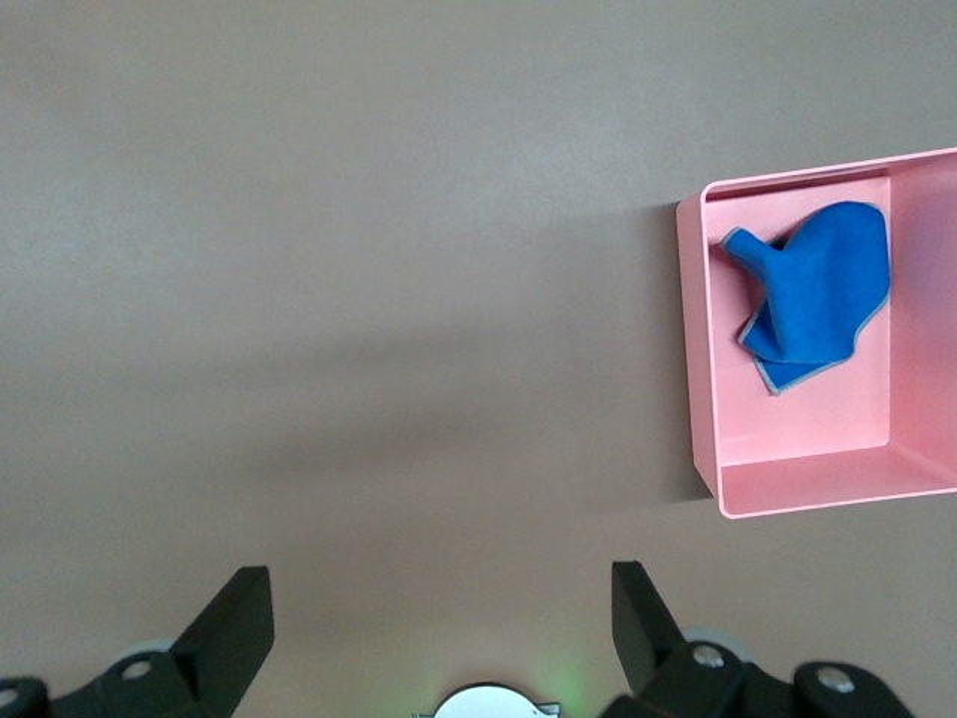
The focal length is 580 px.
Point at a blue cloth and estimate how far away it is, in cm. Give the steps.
Location: (826, 280)
Opposite edges: (755, 311), (888, 278)
Span in the image = sqrt((888 - 755)^2 + (311 - 278)^2) = 137 px
Physical span: about 14.4 cm
Distance = focal length * physical span / span in the image = 580 * 14.4 / 137 = 61.0 cm
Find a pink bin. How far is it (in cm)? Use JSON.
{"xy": [865, 433], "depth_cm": 64.5}
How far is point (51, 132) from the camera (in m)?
0.597
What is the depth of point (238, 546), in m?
0.690
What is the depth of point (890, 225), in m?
0.602
